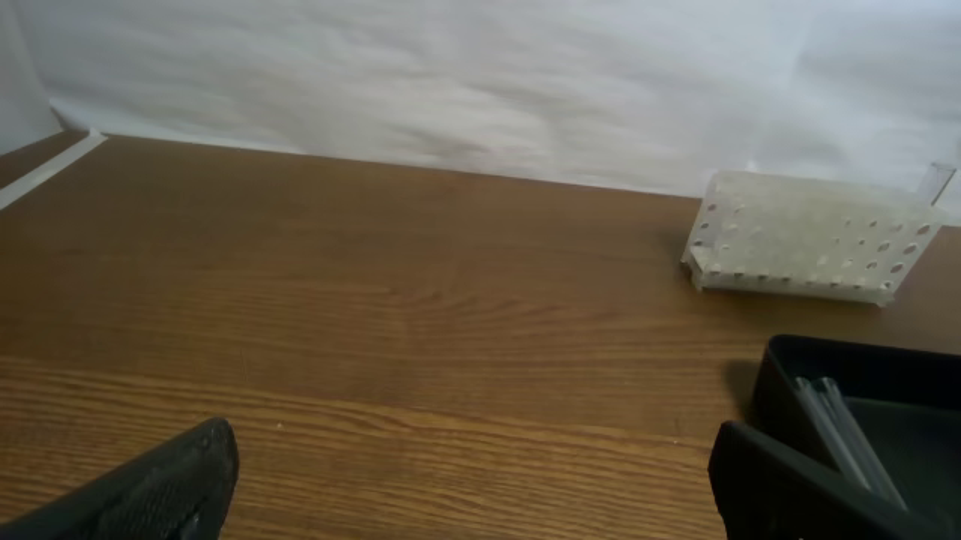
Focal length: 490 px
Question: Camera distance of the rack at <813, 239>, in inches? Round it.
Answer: 17 in

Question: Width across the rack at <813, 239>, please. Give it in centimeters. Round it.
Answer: 10 cm

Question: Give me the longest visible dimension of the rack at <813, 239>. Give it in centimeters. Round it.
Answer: 20 cm

